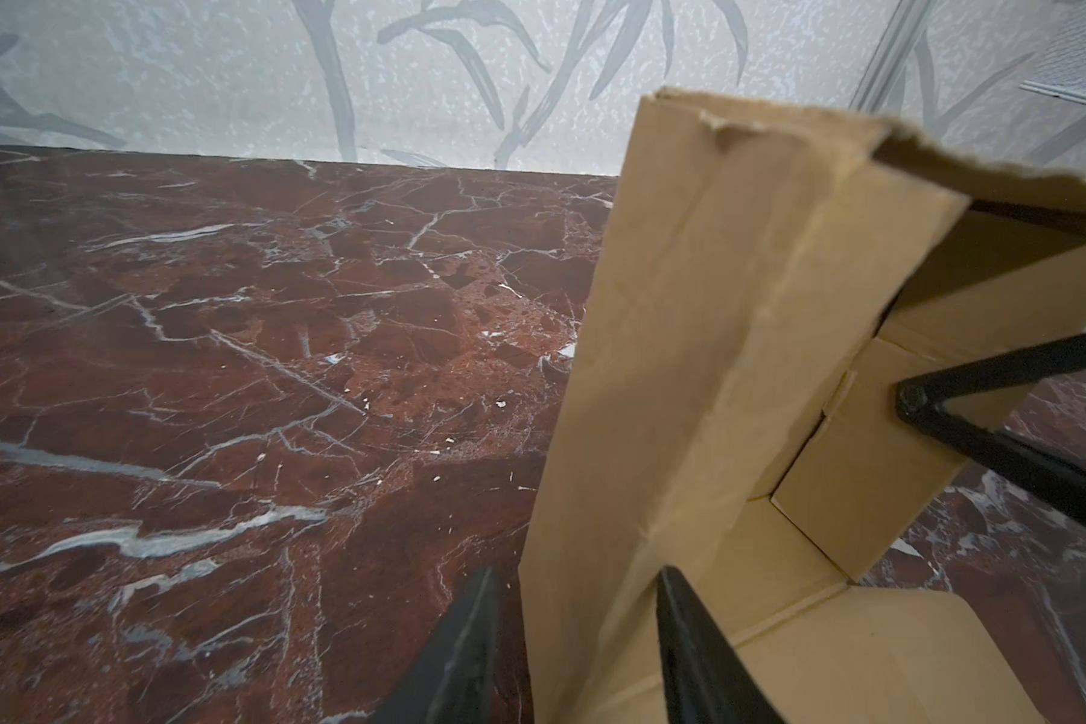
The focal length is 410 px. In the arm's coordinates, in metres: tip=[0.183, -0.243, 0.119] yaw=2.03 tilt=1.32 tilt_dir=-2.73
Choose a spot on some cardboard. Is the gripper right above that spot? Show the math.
Cardboard: pixel (794, 222)
Going straight down, the gripper lands at: (527, 712)
Offset right in the image ~ 0.018 m
Offset up in the image ~ 0.018 m
Image right, in the arm's axes = (cos(yaw), sin(yaw)) = (cos(2.03), sin(2.03)) = (-0.443, 0.896)
Image up, in the arm's axes = (-sin(yaw), cos(yaw)) = (-0.896, -0.443)
Move = offset right * image right + offset up * image up = 0.018 * (-0.443, 0.896) + 0.018 * (-0.896, -0.443) = (-0.024, 0.008) m
New position = tip + move = (0.183, -0.243) + (-0.024, 0.008) = (0.159, -0.235) m
Distance to move = sqrt((-0.024)**2 + 0.008**2) = 0.025 m
Lined up (within 0.02 m)? 0.025 >= 0.02, so no
